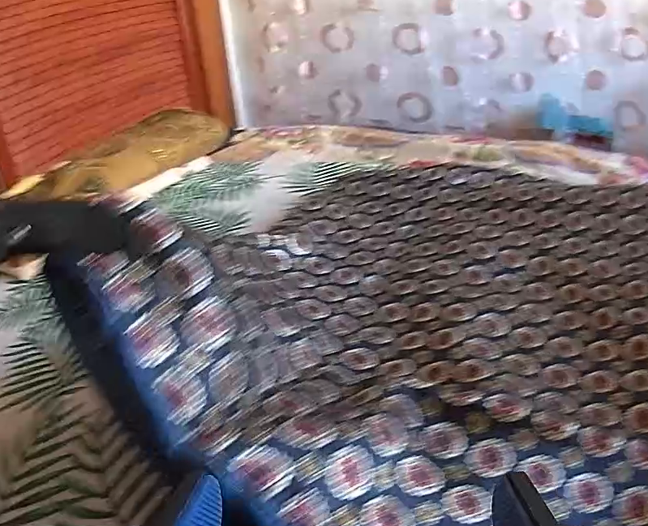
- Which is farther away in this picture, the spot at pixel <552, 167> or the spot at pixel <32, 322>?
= spot at pixel <552, 167>
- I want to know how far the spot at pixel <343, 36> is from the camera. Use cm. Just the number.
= 207.4
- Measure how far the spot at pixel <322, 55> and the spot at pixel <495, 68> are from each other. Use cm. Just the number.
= 75.0
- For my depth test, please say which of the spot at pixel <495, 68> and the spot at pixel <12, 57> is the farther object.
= spot at pixel <495, 68>
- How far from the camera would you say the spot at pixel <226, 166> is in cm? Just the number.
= 56.6
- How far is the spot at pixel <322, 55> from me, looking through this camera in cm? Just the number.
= 215.3
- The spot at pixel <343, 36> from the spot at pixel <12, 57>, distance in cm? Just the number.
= 155.7
